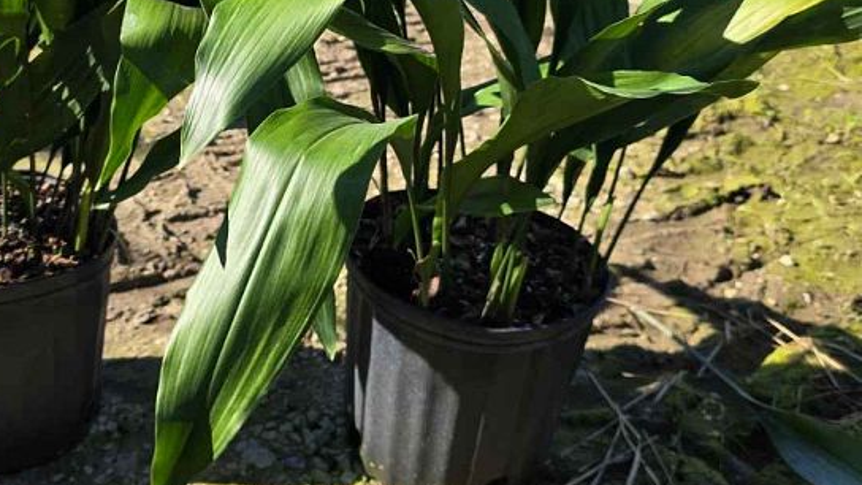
The green leaf at x=262, y=279 and the black nursery pot at x=453, y=395 are 0.47 m apart.
